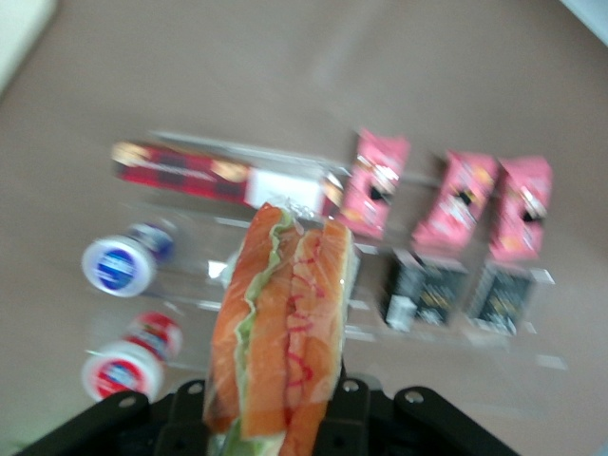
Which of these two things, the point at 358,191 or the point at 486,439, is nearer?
the point at 486,439

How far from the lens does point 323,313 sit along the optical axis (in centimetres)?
12.2

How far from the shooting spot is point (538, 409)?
0.585m

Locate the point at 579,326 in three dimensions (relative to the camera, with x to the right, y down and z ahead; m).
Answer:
(0.416, 0.150, 0.555)

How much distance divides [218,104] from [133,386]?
0.342 metres

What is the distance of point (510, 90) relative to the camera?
479 millimetres

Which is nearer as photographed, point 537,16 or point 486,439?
point 486,439

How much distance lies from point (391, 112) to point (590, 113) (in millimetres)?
269

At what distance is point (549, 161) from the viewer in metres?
0.500

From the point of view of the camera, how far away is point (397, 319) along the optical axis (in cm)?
38.8

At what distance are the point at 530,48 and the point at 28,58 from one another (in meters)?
0.641

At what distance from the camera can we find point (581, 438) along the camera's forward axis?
1.962 ft

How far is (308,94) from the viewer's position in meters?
0.475

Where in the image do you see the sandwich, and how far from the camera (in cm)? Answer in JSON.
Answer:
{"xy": [280, 324], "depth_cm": 11.9}

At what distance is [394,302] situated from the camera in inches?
15.32

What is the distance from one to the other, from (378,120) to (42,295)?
540 mm

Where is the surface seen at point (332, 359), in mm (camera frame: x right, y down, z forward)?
(7, 40, 112)

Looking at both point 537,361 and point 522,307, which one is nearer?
point 522,307
